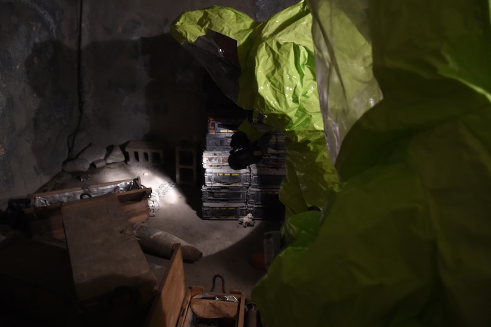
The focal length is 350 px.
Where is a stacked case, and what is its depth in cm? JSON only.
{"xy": [221, 175], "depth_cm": 324.7}
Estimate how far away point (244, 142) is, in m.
2.487
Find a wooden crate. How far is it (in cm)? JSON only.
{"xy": [53, 211], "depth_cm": 292.7}
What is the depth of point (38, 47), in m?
3.191
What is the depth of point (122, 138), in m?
4.029
